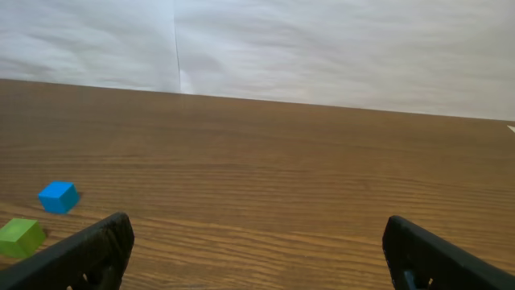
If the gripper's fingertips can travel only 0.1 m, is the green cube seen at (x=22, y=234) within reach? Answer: no
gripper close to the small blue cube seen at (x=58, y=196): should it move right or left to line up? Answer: left
